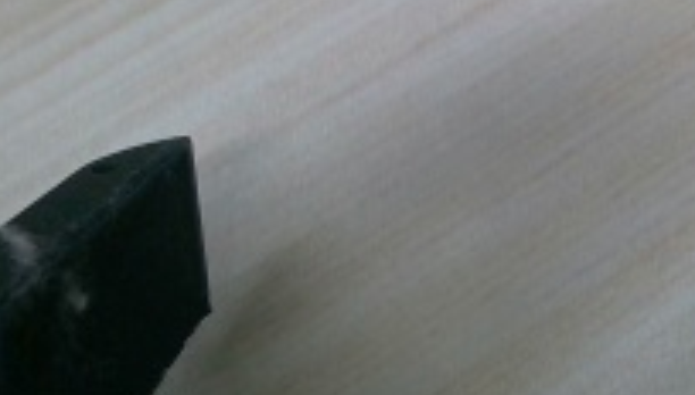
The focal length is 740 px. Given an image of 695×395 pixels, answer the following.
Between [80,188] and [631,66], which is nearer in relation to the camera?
[80,188]

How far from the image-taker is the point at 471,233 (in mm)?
107

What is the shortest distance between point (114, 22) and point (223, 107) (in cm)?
2.5

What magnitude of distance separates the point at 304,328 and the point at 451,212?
2.6 centimetres

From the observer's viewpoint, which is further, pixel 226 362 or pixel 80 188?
pixel 226 362

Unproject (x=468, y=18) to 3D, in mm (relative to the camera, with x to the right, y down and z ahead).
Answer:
(19, -29, 116)

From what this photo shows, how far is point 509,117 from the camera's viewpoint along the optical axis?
0.363ft

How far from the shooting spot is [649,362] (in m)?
0.098

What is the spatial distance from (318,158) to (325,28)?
0.072 ft

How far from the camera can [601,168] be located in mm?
106

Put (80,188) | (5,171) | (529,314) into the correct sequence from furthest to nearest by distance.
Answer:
(5,171), (529,314), (80,188)

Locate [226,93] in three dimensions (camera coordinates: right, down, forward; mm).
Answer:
(-18, -16, 120)

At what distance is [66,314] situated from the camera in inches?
2.69

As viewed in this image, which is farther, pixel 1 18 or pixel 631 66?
pixel 1 18

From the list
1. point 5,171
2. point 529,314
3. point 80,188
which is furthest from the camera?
point 5,171

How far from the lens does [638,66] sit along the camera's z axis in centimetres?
10.9

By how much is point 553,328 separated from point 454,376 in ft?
0.049

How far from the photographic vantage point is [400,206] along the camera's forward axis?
4.34 inches

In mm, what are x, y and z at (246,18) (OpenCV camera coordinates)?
(-16, -29, 123)

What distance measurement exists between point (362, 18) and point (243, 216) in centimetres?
3.6

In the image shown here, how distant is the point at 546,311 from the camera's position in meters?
0.102

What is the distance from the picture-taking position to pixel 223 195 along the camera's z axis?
116mm
